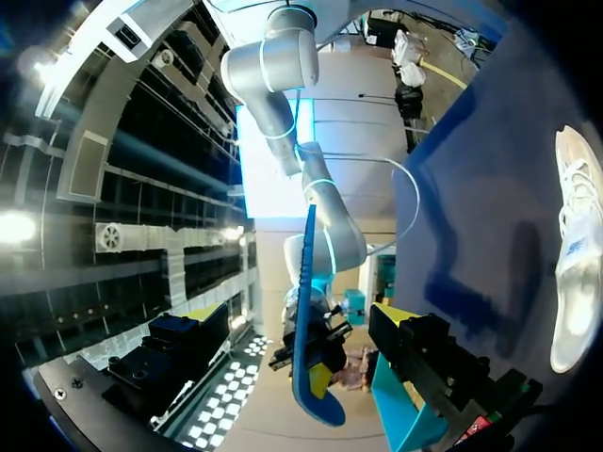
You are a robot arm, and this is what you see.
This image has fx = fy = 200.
The estimated depth of the spot at pixel (181,123) from the camera is 14.4 feet.
Along the optical axis, the spot at pixel (152,179) is offset behind the spot at pixel (462,242) by 11.8 feet.
The spot at pixel (228,283) is more remote from the camera than the spot at pixel (361,138) by 15.4 feet.
Seen from the camera, the spot at pixel (145,155) lies at a depth of 11.9 feet.
The spot at pixel (147,117) sits 10.7 feet from the camera.
The vector from the spot at pixel (181,123) to the spot at pixel (228,283) has a length of 18.3 feet.
